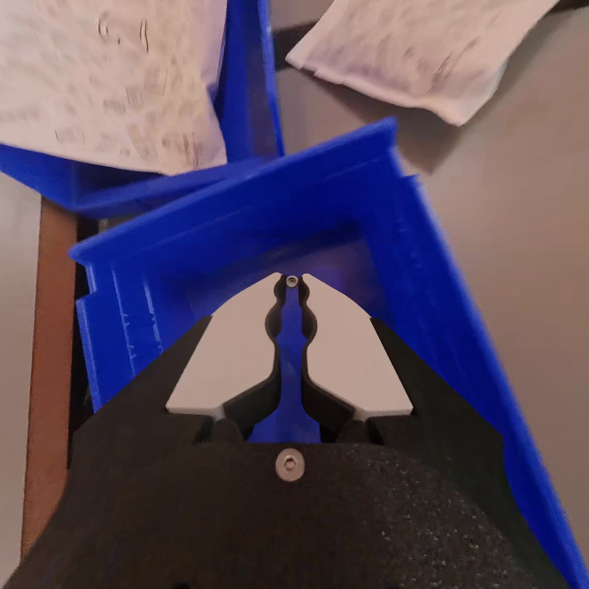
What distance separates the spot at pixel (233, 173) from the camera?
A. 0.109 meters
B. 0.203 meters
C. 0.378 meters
B. 0.203 meters
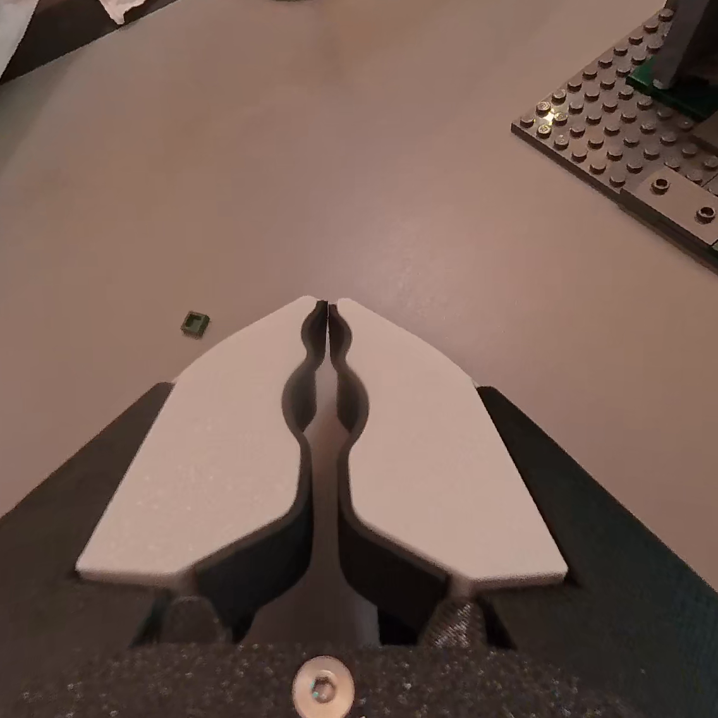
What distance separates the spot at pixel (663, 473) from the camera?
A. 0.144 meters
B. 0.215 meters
A. 0.144 meters
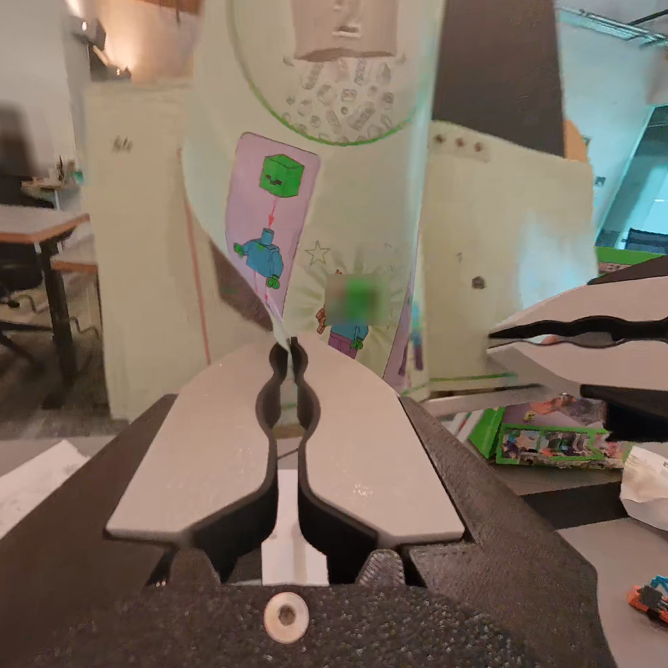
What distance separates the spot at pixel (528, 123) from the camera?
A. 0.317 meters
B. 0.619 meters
A. 0.317 meters
